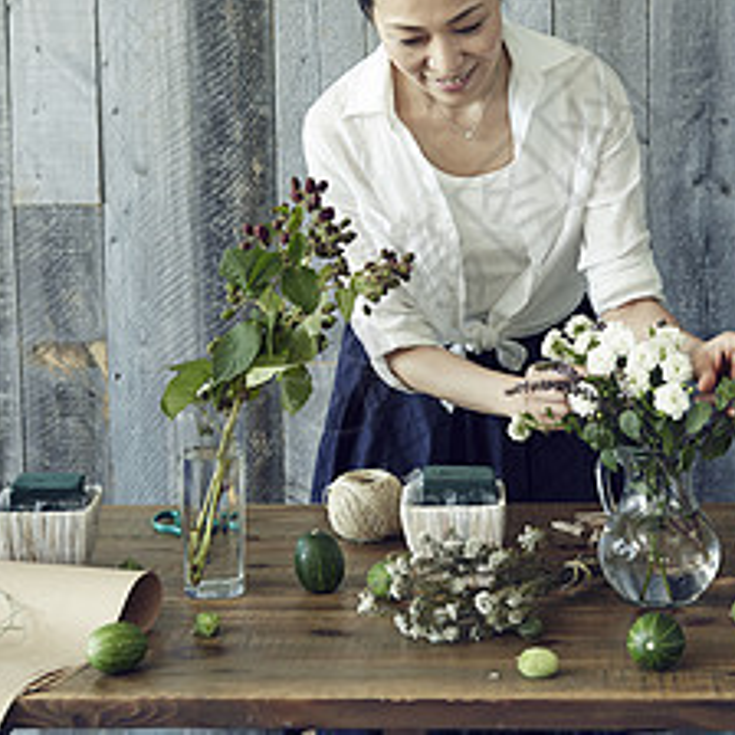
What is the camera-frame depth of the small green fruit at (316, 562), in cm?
173.4
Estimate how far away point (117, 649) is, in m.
1.53
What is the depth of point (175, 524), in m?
1.96
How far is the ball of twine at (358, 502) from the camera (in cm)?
188.2
